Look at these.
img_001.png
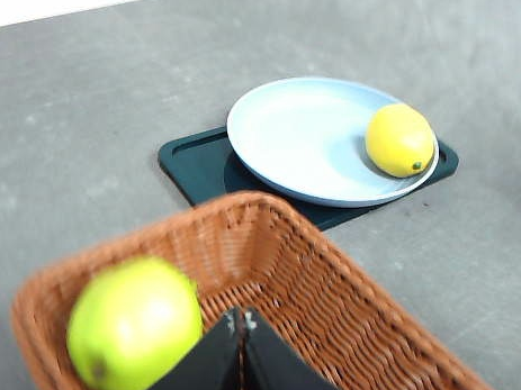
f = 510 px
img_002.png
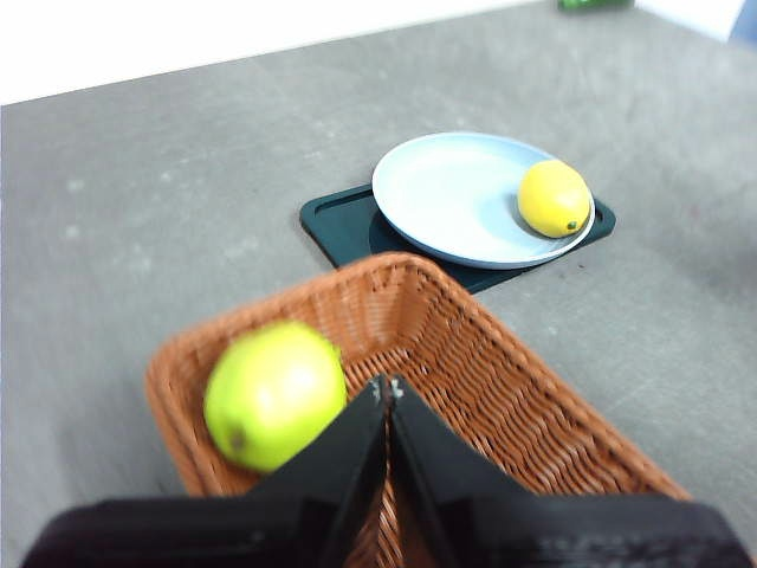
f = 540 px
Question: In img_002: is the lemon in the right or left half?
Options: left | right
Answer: right

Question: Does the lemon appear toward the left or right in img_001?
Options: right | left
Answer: right

